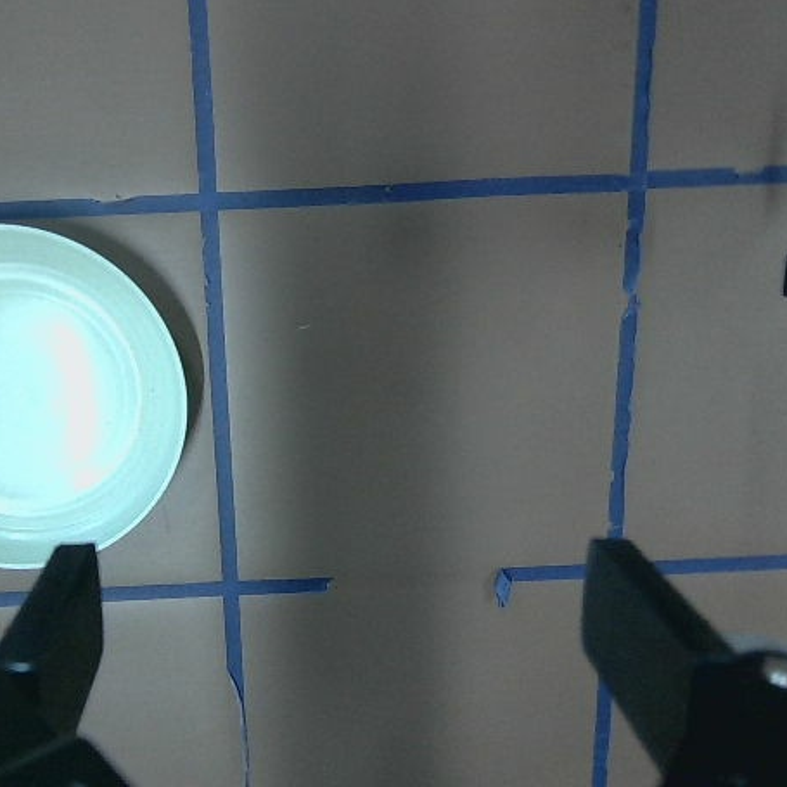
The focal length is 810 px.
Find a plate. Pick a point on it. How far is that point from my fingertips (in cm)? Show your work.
Where the fingertips would meet: pixel (339, 564), depth ≈ 15.9 cm
Plate: pixel (9, 388), depth ≈ 47.1 cm
Ahead = object depth − fingertip depth = 47.1 − 15.9 = 31.2 cm
Right of the fingertips ≈ -17.0 cm
Down from the fingertips ≈ -2.7 cm
Total distance = √(ahead² + right² + down²) = √(31.2² + (-17.0)² + (-2.7)²) = 35.6 cm
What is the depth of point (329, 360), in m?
0.475
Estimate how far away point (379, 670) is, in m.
0.525
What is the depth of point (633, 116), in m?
0.444
